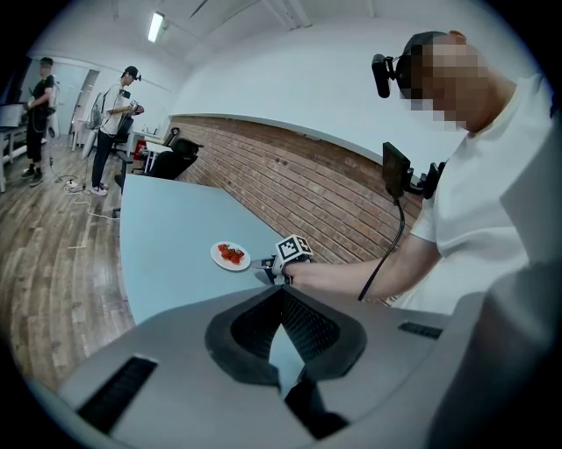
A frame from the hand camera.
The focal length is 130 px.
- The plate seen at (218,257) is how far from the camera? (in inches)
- About 16.8 in.
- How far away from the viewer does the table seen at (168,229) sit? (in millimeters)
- I'd estimate 406 mm.
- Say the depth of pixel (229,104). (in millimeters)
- It's roughly 950 mm from the lens.
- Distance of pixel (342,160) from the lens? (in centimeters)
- The depth is 68.6 cm.
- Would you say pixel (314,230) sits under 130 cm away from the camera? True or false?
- true
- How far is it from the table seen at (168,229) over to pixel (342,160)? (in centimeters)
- I get 90.2 cm.
